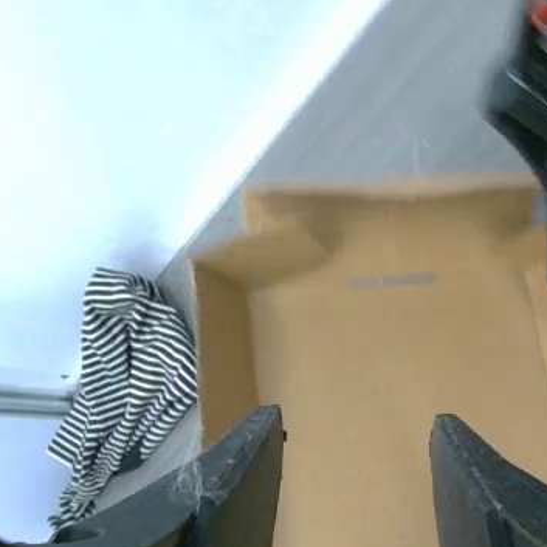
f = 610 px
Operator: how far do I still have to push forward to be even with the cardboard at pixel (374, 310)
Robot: Approx. 17.1 centimetres
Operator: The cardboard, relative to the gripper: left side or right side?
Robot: Right
